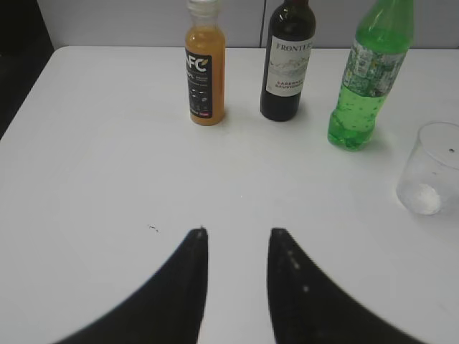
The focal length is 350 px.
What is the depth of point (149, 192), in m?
0.440
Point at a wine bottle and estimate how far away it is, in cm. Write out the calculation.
Pixel: (288, 67)
Opposite edges: (265, 55), (307, 64)
Span in pixels = sqrt((307 - 265)^2 + (64 - 55)^2) = 43 px
True span: about 5.7 cm
Depth = focal length * true span / span in pixels = 350 * 5.7 / 43 = 46.4 cm
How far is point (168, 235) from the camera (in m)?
0.398
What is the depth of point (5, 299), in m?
0.338
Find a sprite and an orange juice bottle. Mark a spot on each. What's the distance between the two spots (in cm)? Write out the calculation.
Sprite: at (368, 78), depth: about 41.4 cm
Orange juice bottle: at (204, 75), depth: about 47.1 cm
Gap in the image plane: about 19.8 cm
Depth gap = 47.1 - 41.4 = 5.7 cm
Distance = sqrt(gap in the image plane^2 + depth gap^2) = sqrt(19.8^2 + 5.7^2) = 20.6 cm
